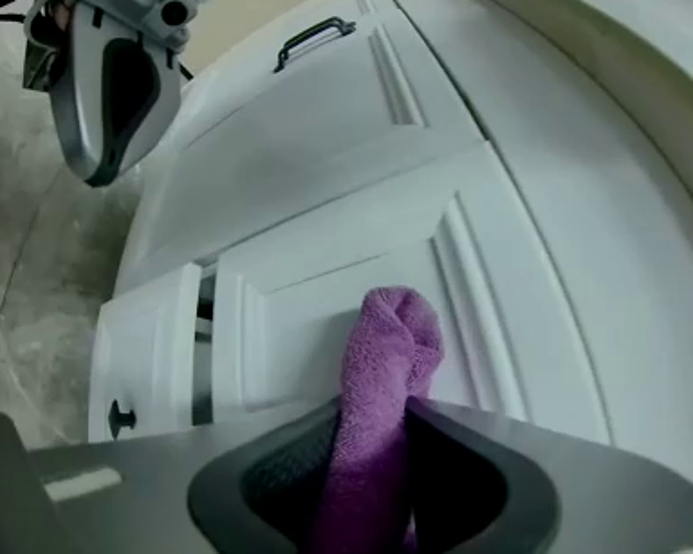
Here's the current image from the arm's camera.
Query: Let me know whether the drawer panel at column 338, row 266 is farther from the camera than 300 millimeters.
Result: no
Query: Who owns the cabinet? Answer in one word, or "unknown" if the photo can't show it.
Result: Unknown
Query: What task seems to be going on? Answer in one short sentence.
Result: A robot seems to be wiping the white cabinet with a purple cloth.
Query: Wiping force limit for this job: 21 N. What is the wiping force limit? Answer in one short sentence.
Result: The wiping force limit is 21 N.
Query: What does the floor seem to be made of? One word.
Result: Concrete
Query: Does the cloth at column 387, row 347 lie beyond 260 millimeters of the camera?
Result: no
